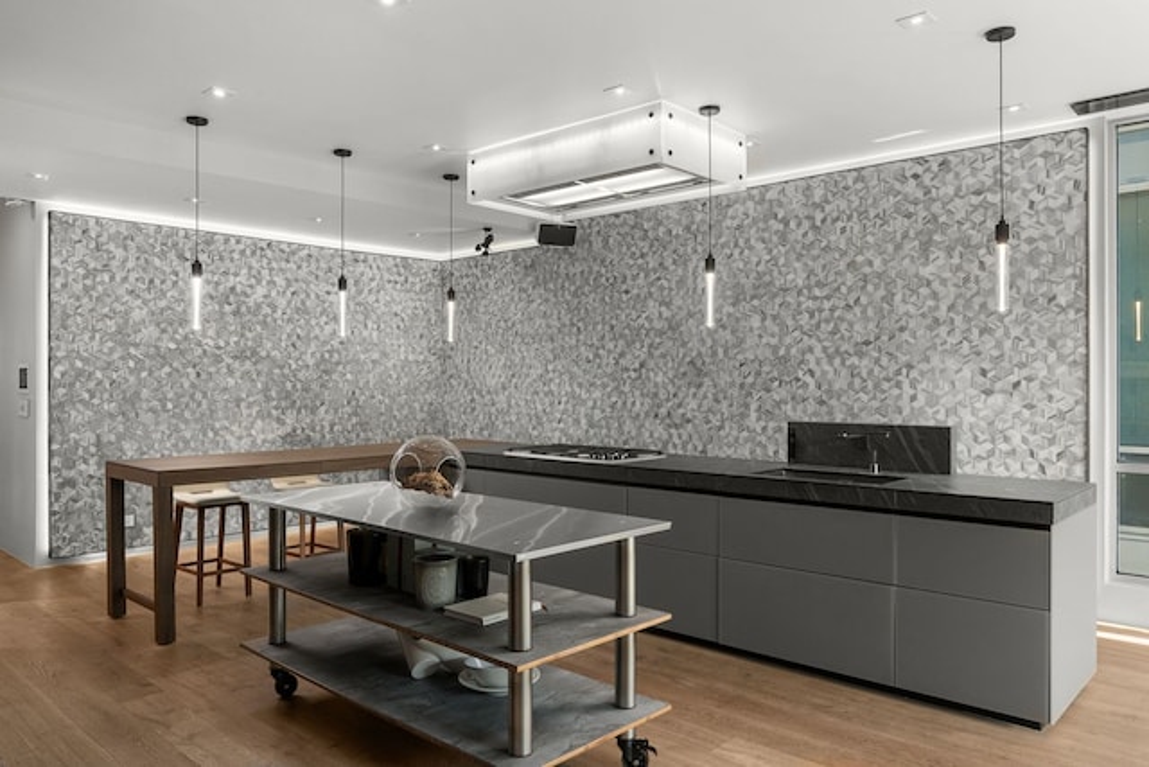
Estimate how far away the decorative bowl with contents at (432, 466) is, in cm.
323.0
